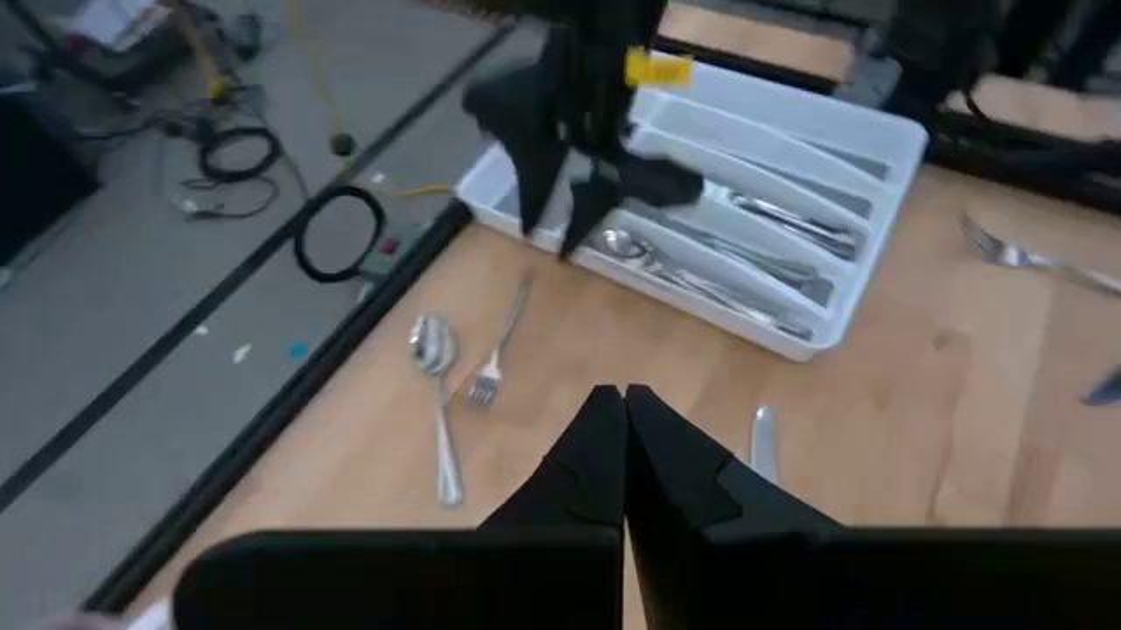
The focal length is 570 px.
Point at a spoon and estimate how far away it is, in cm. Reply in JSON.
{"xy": [430, 338], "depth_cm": 51.9}
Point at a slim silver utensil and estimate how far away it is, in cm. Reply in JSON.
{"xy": [620, 244], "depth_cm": 53.4}
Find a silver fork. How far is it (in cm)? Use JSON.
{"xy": [1002, 252], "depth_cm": 53.6}
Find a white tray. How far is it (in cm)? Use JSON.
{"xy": [827, 160], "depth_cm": 58.1}
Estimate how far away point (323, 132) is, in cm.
209.1
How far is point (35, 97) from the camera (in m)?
1.890
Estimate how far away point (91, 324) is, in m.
1.705
